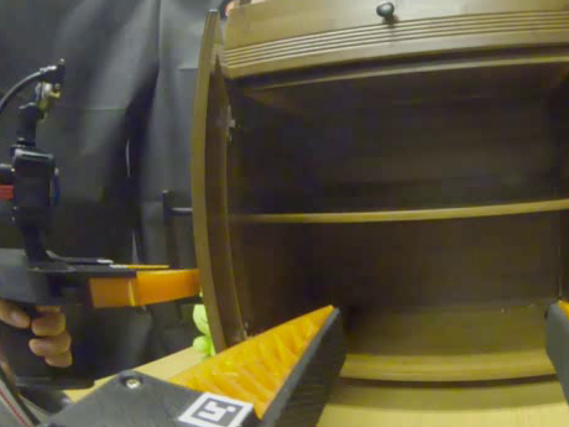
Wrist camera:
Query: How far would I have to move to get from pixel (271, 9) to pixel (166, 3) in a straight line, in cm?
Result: approximately 58.2 centimetres
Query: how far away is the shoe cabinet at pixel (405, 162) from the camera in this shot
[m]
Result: approximately 0.834 metres
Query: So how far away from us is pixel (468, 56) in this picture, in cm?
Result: approximately 43.4 centimetres
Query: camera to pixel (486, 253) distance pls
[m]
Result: approximately 0.797 metres
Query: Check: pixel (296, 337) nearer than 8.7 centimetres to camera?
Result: nope
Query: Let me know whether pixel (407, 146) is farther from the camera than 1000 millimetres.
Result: nope
